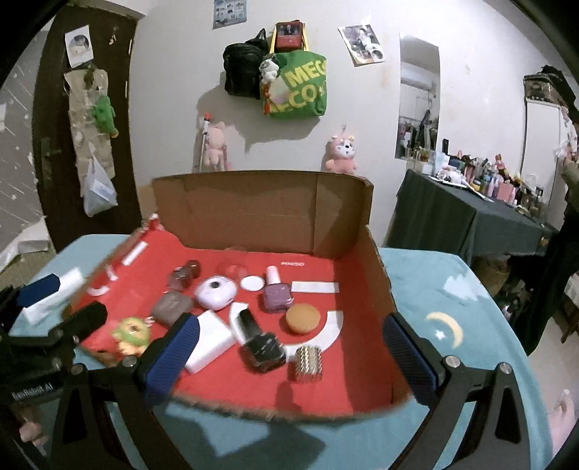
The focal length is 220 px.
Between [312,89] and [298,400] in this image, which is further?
[312,89]

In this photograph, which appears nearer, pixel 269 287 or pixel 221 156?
pixel 269 287

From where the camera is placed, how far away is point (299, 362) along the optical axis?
18.3cm

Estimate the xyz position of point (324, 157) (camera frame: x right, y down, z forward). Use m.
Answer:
(0.198, -0.535, 1.185)

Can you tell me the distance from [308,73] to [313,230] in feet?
3.089

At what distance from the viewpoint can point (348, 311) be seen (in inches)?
10.17

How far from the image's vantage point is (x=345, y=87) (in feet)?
3.130

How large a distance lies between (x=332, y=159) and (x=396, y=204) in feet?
1.746

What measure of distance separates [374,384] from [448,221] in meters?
0.902

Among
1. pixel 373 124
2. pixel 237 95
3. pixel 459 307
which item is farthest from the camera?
pixel 373 124

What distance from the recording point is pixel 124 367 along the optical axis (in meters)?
0.056

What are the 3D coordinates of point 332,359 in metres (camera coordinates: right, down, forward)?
(0.043, 0.111, 0.205)

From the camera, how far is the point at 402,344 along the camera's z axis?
0.269ft

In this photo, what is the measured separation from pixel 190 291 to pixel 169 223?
5.95 inches

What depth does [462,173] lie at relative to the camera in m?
0.977

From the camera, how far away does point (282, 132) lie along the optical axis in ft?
3.672

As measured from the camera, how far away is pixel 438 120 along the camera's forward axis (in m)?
0.978
